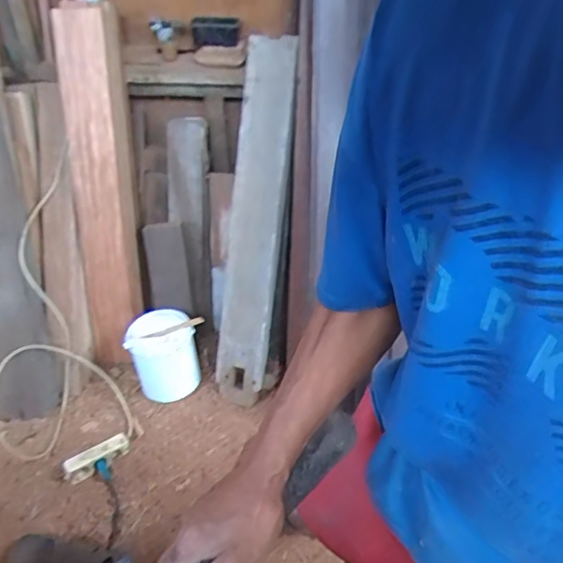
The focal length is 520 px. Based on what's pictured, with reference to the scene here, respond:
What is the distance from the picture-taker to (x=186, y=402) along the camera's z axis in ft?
4.96

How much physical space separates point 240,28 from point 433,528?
1.52 m

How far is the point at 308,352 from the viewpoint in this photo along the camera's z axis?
1.645 ft

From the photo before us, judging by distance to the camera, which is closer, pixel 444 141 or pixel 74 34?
pixel 444 141

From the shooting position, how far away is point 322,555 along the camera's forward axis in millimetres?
1207

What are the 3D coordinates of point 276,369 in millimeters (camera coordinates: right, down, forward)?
(-14, 259, 1537)

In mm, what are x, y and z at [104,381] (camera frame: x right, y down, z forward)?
(-519, 294, 1540)

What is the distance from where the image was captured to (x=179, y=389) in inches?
59.57

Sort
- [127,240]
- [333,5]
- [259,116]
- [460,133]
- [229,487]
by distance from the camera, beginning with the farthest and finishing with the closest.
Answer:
[127,240] > [259,116] > [333,5] > [229,487] > [460,133]

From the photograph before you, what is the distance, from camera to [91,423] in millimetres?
1424

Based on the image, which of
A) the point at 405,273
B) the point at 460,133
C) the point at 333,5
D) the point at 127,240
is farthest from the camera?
the point at 127,240

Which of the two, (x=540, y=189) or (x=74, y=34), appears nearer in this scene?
(x=540, y=189)

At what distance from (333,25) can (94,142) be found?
2.393 ft

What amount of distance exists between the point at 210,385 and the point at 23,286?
57.8cm

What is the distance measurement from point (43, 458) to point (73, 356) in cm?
28.0

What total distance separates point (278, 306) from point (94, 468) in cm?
63.2

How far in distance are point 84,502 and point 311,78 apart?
1123mm

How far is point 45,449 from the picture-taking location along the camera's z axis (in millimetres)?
1351

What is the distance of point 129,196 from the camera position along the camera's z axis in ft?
5.49

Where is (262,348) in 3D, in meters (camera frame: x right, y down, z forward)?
(-0.053, 0.191, 1.497)

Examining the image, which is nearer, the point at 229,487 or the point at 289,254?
the point at 229,487

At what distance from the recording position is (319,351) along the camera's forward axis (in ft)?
1.60

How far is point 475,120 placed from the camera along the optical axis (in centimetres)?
24.3
